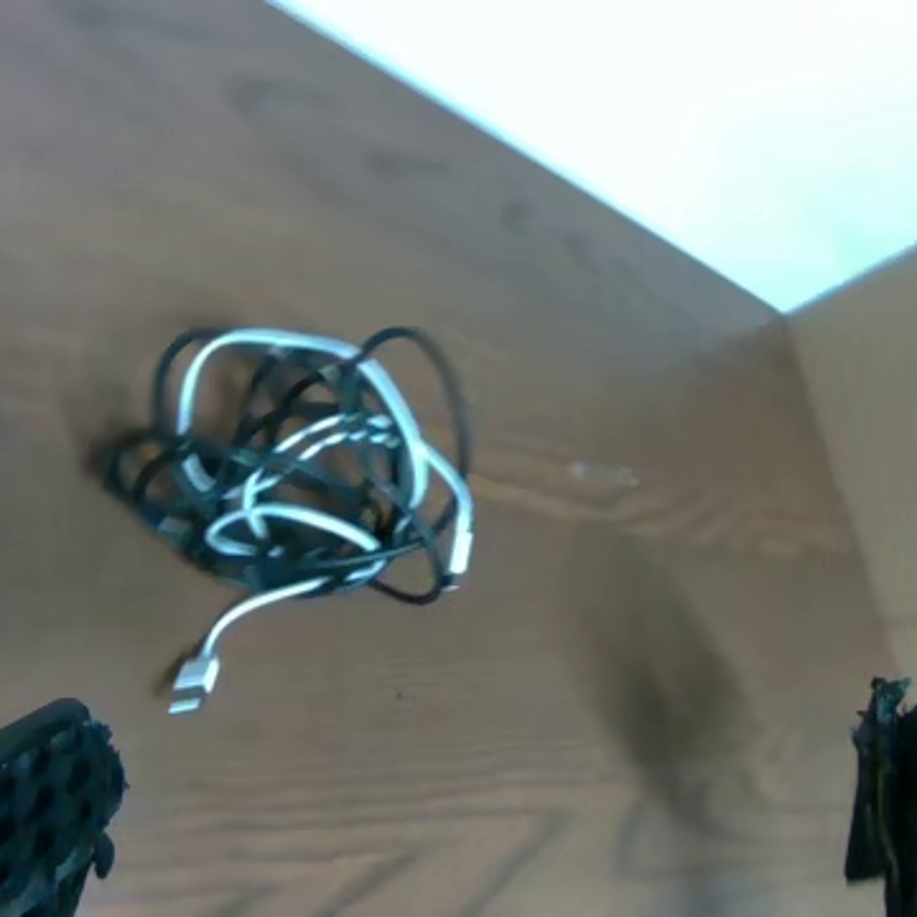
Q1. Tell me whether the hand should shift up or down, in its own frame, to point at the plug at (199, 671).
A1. Down.

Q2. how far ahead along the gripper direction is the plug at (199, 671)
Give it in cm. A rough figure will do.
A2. About 20 cm.

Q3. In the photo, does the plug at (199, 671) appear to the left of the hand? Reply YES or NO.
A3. YES.

